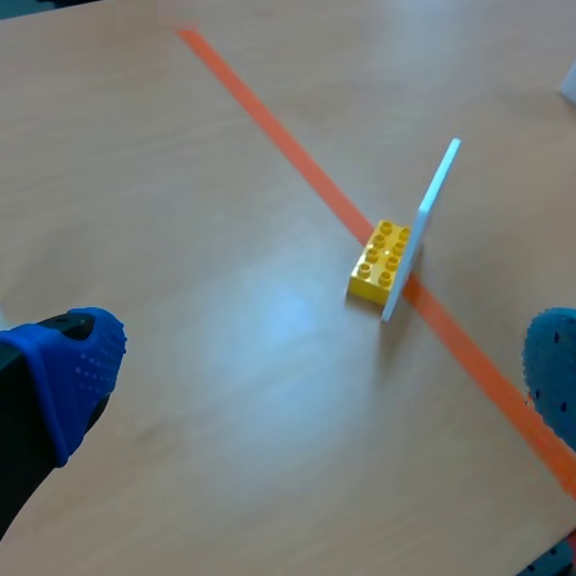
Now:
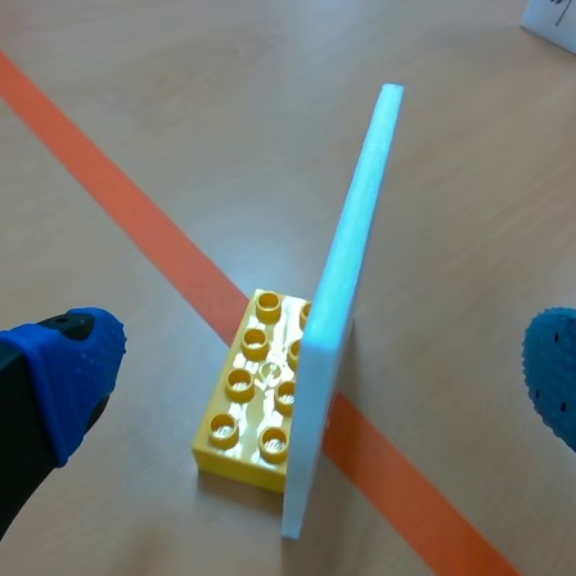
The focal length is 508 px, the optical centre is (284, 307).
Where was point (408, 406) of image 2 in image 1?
[445, 285]
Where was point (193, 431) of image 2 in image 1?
[344, 276]
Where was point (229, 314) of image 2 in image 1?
[363, 231]
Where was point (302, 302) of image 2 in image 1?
[401, 228]
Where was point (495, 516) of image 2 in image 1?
[478, 333]
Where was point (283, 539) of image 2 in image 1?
[381, 320]
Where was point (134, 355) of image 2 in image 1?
[317, 242]
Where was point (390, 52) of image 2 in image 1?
[466, 101]
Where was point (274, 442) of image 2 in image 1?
[385, 277]
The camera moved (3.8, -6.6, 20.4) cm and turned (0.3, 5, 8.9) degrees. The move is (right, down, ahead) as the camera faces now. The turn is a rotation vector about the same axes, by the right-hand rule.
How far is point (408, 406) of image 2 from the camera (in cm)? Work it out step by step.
Same point in image 1: (445, 285)
Lens distortion: small
Without the rotation = (445, 285) rotated by (-0.3, -5, -8.9) degrees = (393, 267)
Shift in y = 267 - 406 = -139 px
Pixels from centre = 267 - 307 = -40 px
Depth = (focal length * move down - pixels from centre * move ahead) / shift = (508 * (-6.6) - (-40) * 20.4) / (-139) = (-3352.8 - (-816)) / (-139) = -2536.8 / (-139) = 18.3 cm
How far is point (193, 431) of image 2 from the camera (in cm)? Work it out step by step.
Same point in image 1: (344, 276)
Lens distortion: small
Without the rotation = (344, 276) rotated by (-0.3, -5, -8.9) degrees = (294, 273)
Shift in y = 273 - 431 = -158 px
Pixels from centre = 273 - 307 = -34 px
Depth = (focal length * move down - pixels from centre * move ahead) / shift = (508 * (-6.6) - (-34) * 20.4) / (-158) = (-3352.8 - (-693.6)) / (-158) = -2659.2 / (-158) = 16.8 cm
